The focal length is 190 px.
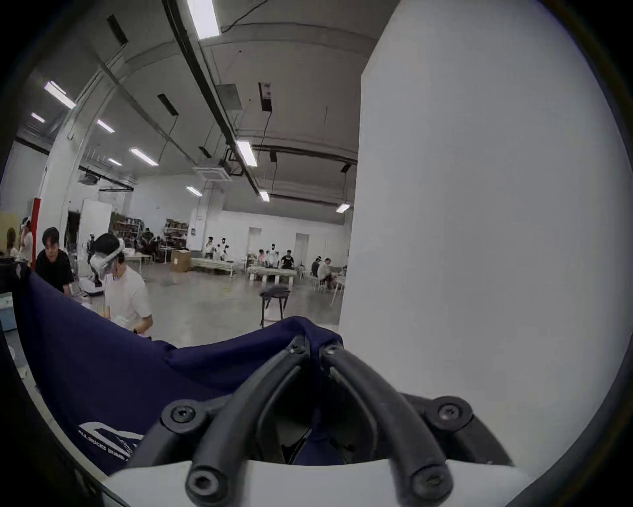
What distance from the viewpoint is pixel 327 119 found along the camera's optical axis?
464.2 centimetres

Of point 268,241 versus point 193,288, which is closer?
point 193,288

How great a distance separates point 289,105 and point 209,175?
3.086m

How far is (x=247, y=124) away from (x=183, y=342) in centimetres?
618.9

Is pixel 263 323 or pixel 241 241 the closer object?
pixel 263 323

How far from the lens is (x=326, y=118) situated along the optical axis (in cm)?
458.5

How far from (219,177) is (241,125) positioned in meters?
1.956

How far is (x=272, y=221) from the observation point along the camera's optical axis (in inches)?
319.28

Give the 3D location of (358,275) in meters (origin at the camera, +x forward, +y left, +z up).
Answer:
(1.027, -0.236, -0.119)

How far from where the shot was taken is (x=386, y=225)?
0.778 meters

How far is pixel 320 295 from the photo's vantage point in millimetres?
6160

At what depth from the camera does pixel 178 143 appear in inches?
216.90

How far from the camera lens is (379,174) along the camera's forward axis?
2.904ft

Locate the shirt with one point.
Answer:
[103, 359]

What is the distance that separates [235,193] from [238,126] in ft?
11.374

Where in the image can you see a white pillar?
(480, 223)

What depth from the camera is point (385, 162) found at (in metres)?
0.824

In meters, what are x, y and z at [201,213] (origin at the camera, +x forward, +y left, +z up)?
(7.752, 5.490, 1.927)
